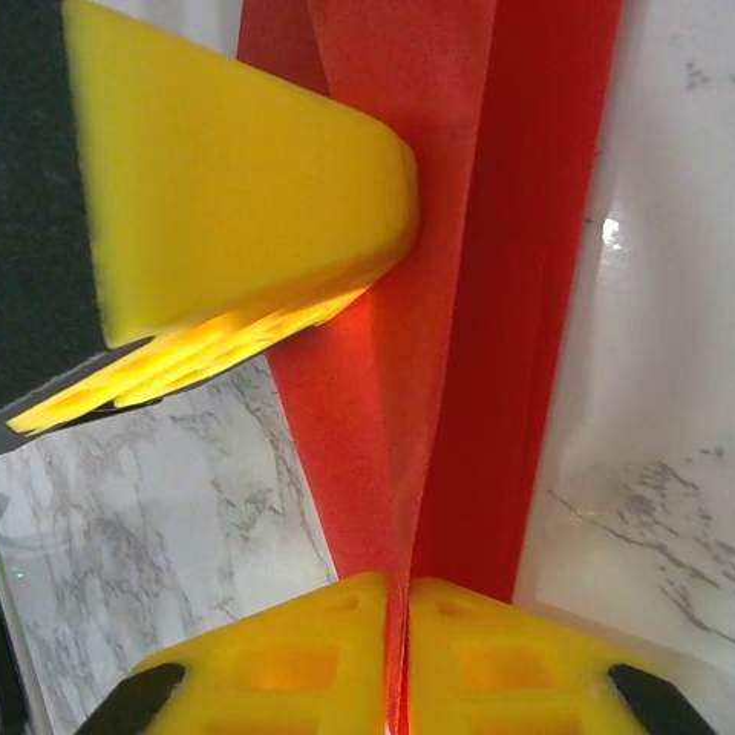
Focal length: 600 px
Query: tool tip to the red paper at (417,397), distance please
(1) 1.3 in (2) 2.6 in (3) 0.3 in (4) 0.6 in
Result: (1) 1.3 in
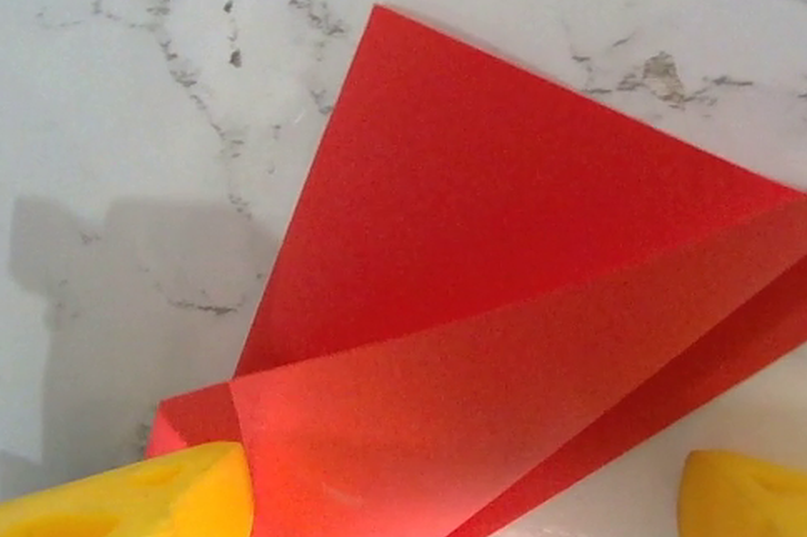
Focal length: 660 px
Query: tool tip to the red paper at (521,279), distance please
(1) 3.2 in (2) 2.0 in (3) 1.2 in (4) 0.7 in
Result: (3) 1.2 in
